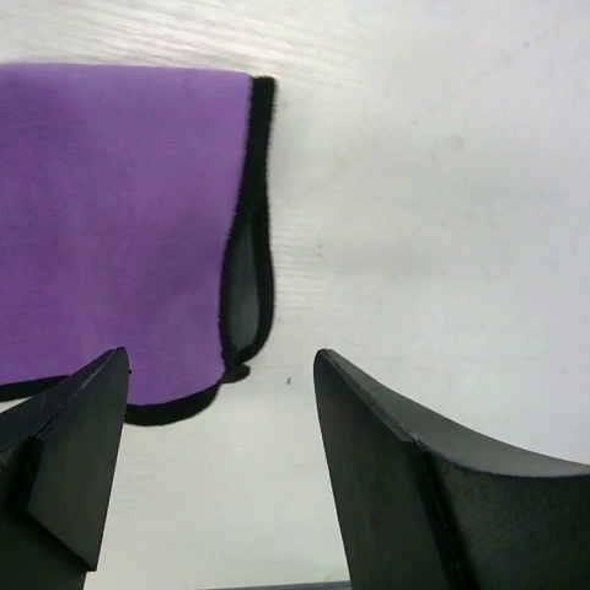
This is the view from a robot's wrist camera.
What is the projected distance from the fingertips to the purple towel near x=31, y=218 along the approach direction in centimetres? Reply in plain English.
I'd say 7.5 centimetres.
Does the purple towel sit on the left-hand side of the gripper in this picture? Answer yes or no.
Yes
